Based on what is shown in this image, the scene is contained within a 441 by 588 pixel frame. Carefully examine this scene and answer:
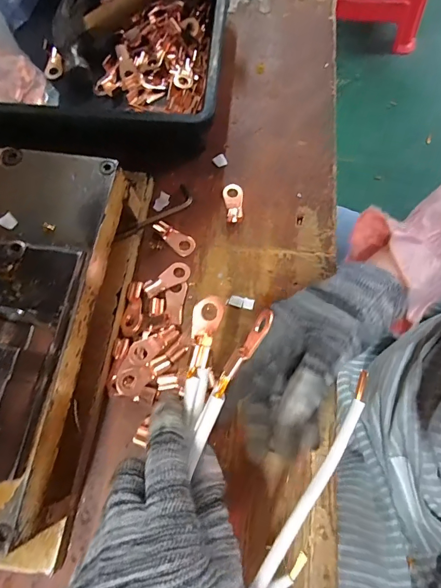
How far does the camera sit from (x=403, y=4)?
40.43 inches

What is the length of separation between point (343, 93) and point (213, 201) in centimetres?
105.0

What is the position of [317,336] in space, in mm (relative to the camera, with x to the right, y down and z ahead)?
(59, 26, 236)

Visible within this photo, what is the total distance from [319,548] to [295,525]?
3.54 inches

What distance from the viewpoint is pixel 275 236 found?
35.2 cm

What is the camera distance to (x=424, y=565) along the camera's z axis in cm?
35.8

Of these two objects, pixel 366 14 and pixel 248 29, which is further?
pixel 366 14

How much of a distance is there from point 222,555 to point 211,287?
0.651 ft

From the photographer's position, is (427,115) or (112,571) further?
(427,115)

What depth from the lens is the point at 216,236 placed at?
0.356 meters

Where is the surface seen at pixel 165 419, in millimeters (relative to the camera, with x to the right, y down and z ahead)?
(-29, 67, 218)

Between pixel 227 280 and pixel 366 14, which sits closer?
pixel 227 280

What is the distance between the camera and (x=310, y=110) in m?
0.384

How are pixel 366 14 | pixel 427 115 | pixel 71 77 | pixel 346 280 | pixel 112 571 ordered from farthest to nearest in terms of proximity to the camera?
1. pixel 427 115
2. pixel 366 14
3. pixel 71 77
4. pixel 346 280
5. pixel 112 571

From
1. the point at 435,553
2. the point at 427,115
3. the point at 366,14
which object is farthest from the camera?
the point at 427,115

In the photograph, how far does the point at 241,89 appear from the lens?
1.305 ft

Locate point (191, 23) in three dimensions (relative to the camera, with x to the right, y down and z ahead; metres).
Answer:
(-0.030, -0.289, 0.401)

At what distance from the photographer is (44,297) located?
24.7 cm

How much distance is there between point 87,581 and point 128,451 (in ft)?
0.455

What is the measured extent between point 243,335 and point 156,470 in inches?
6.00

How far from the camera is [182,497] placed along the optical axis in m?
0.187

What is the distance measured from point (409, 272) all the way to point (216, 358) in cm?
16.2

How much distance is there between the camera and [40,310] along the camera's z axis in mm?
246
